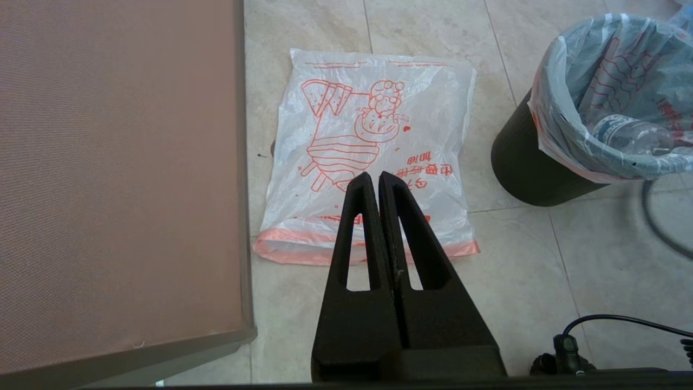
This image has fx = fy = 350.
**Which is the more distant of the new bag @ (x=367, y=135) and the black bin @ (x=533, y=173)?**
the new bag

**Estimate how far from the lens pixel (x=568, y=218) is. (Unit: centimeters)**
roughly 71.2 cm

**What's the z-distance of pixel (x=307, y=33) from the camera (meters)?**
roughly 0.855 m

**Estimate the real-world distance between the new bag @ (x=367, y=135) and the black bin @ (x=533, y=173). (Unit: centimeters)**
roughly 31.9 cm

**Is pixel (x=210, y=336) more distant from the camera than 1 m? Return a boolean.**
false

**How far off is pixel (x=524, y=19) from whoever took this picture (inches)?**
roughly 35.6 in

